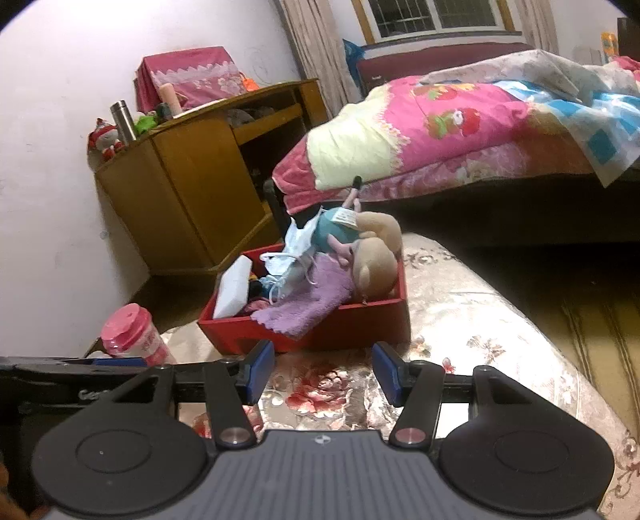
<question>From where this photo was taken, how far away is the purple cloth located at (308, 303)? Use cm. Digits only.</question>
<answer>33.9</answer>
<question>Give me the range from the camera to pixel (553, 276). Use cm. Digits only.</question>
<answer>63.6</answer>
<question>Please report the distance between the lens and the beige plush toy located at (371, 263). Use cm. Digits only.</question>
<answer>32.0</answer>
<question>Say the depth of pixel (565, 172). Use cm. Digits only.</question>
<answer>40.2</answer>
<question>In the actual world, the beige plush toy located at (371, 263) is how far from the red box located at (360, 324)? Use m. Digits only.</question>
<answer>0.072</answer>
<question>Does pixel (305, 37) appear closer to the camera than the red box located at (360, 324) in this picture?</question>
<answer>no</answer>
